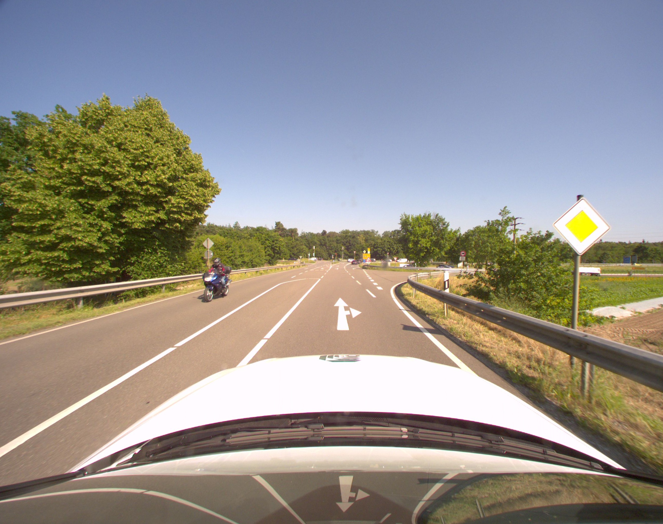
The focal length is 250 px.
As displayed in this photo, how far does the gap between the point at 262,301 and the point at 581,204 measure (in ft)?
29.6

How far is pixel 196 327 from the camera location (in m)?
5.84

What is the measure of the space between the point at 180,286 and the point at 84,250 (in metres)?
4.60

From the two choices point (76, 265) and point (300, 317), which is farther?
point (76, 265)

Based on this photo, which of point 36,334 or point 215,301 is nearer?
point 36,334

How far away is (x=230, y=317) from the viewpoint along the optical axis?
6.84 metres

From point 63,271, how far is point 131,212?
3.70 metres

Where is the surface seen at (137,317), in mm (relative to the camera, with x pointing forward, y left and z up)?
(6960, 5582, -1590)

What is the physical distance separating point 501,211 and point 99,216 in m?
18.4

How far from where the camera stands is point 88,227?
10.7 meters

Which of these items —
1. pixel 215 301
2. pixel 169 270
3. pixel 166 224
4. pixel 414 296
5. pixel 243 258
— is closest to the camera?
pixel 215 301

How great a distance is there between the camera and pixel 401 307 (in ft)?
26.8

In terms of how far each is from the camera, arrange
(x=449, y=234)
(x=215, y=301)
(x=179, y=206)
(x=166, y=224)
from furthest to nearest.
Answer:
(x=449, y=234), (x=166, y=224), (x=179, y=206), (x=215, y=301)

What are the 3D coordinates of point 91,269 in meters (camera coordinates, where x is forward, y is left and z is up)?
(11.69, 11.53, -0.40)

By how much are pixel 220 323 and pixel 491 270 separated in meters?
11.7

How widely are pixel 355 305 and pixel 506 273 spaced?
7499 mm

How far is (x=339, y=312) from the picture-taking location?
7.49 m

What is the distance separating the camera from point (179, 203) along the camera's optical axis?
12485 millimetres

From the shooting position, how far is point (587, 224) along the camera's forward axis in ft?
11.8

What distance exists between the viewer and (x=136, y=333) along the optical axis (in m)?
5.38

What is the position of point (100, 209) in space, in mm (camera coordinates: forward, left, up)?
(10928, 10378, 2234)

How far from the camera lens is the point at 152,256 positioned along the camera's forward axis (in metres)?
13.8
